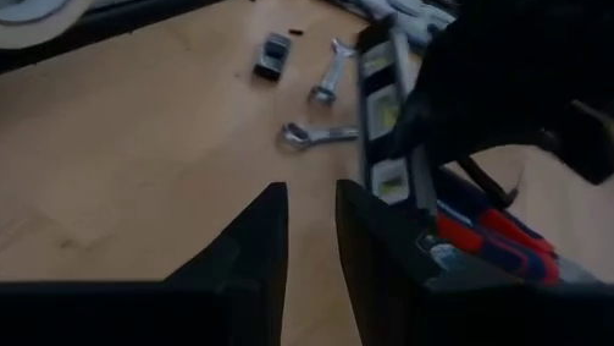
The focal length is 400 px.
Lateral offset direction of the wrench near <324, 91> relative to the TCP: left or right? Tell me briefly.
The wrench near <324, 91> lies to the gripper's right.
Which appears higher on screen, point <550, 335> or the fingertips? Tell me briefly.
The fingertips are higher in the photo.
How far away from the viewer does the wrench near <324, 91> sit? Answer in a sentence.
In camera coordinates, the wrench near <324, 91> has a depth of 34 cm.
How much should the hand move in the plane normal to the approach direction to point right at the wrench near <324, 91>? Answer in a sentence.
The gripper should go 3 cm to the right and 3 cm down.
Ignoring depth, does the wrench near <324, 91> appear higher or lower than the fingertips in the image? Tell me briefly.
In the image, the wrench near <324, 91> appears higher than the fingertips.
